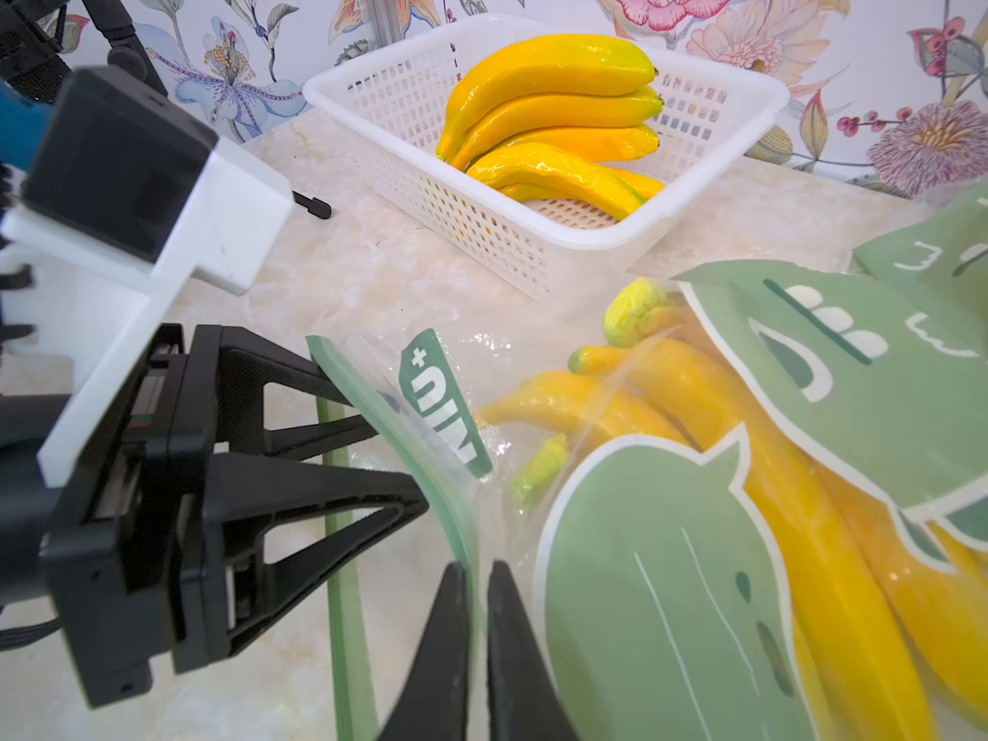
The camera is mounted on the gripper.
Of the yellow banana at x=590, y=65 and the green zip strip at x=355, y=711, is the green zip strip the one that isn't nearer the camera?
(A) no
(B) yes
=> A
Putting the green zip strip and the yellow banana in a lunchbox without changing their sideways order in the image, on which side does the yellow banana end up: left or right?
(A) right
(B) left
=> A
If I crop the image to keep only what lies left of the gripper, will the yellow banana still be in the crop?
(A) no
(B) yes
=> A
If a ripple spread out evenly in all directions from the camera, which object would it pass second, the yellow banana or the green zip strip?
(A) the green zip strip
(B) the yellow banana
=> B
